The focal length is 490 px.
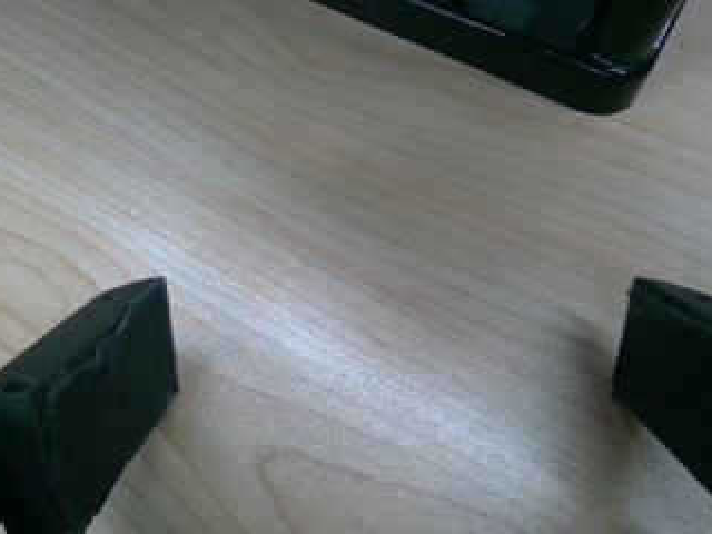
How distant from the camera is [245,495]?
0.088m

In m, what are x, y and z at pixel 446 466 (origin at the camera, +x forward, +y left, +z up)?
(0.090, -0.017, -0.037)

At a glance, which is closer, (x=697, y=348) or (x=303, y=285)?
(x=697, y=348)

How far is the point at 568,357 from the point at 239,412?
6.8 cm

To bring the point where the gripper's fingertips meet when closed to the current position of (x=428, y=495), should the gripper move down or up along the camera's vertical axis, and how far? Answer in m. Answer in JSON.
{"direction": "down", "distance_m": 0.035}

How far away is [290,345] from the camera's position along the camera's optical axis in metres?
0.101

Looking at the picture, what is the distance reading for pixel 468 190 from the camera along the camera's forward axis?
11.9 cm

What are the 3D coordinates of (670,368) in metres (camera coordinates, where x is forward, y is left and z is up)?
(0.073, -0.048, -0.015)

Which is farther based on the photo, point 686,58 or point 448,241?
point 686,58

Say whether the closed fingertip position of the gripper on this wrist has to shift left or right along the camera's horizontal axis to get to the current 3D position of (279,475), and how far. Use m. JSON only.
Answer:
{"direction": "left", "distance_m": 0.022}

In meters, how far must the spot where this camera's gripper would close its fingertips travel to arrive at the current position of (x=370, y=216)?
0.019

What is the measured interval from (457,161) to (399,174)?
0.016 meters

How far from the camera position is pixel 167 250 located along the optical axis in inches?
4.38

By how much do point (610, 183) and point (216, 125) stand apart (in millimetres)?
102

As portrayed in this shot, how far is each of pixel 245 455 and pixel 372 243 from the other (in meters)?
0.052

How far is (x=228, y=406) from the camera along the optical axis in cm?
9.5

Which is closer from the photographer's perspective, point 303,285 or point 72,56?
point 303,285

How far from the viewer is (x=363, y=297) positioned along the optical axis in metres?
0.106

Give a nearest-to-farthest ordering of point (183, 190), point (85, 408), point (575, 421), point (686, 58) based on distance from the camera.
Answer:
point (85, 408) → point (575, 421) → point (183, 190) → point (686, 58)

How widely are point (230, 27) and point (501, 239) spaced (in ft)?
0.343

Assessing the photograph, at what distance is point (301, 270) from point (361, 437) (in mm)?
38

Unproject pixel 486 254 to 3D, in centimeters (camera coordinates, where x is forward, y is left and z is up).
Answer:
(11.1, -3.0, 0.3)

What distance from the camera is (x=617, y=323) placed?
0.338 ft

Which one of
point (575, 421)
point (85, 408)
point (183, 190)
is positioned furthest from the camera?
point (183, 190)

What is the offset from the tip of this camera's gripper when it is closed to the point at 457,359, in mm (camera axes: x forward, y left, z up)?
(-13, -13, -13)

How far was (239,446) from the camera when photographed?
91 mm

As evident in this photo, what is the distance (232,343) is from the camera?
0.101 m
